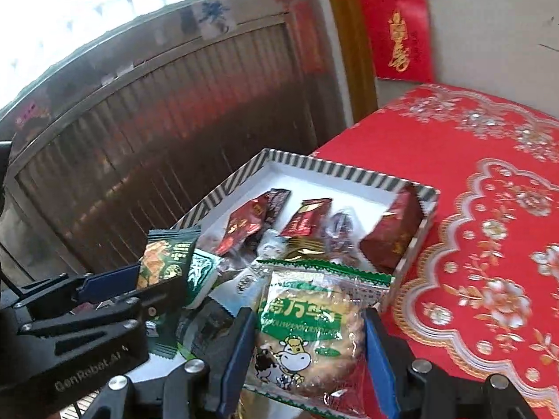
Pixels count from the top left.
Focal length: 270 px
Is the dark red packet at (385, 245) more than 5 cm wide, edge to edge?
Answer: no
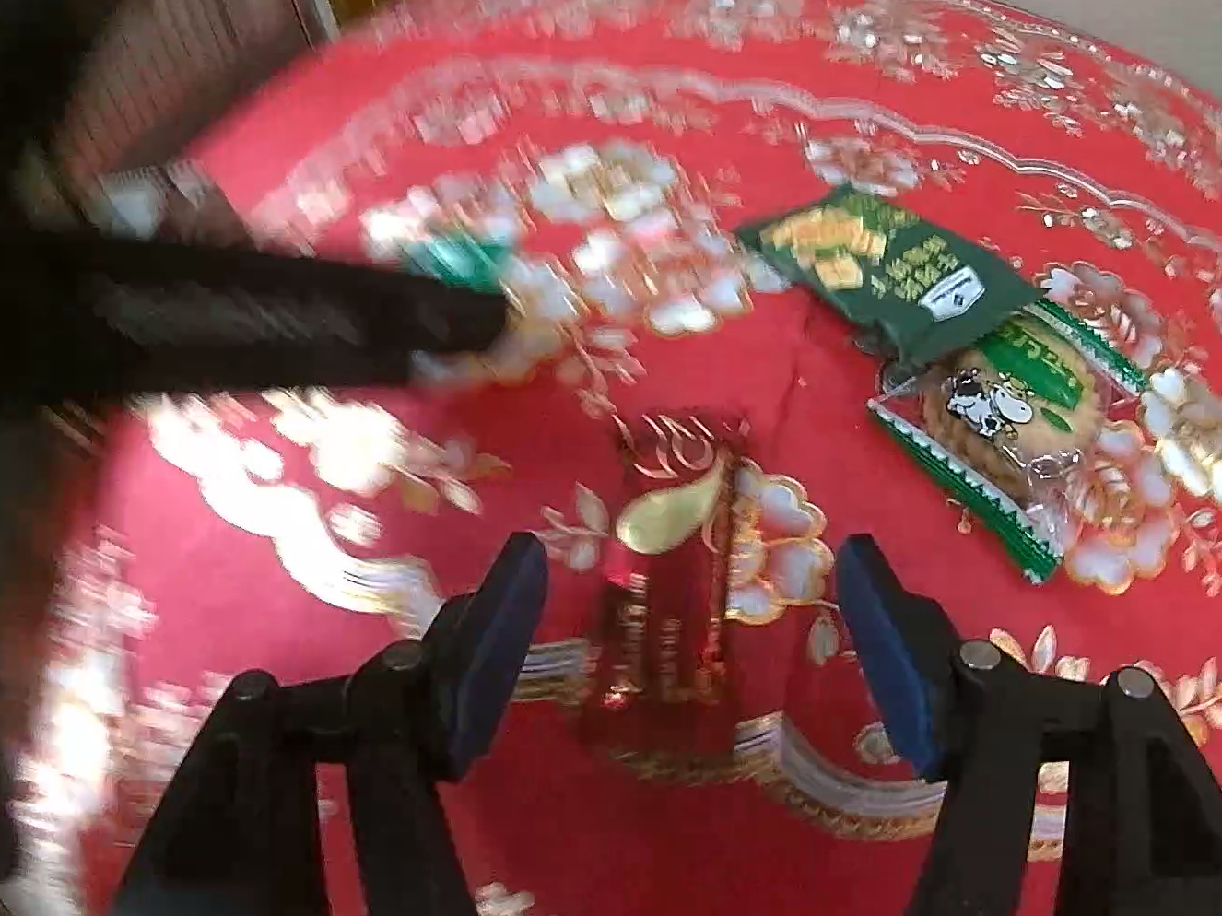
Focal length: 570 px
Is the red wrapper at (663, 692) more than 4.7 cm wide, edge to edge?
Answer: no
